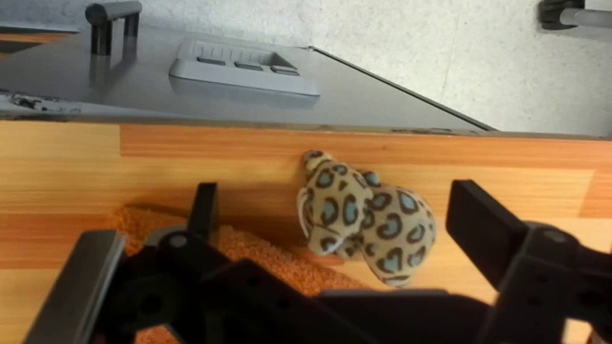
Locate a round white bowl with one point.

The camera can't see the round white bowl from here.

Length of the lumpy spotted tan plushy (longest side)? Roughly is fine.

63 mm

